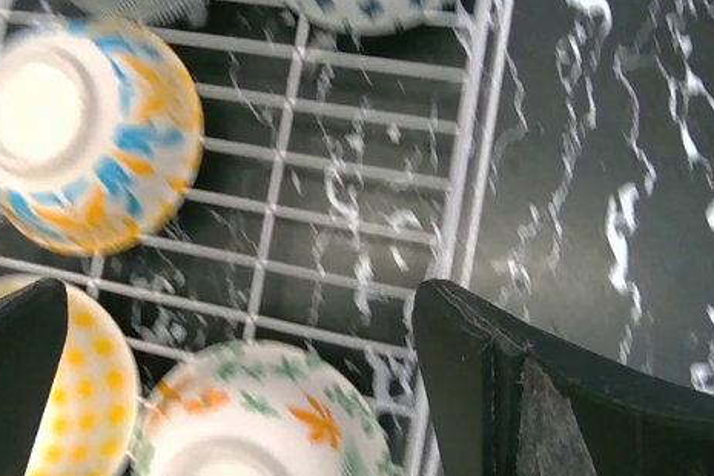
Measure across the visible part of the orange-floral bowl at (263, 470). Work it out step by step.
Physical size ~ 11.1 cm
Opposite edges: (132, 462), (390, 462)
Apparent size = 390 - 132 = 258 px
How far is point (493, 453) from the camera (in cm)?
10.1
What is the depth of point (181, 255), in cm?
34.7
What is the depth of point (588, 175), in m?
0.31
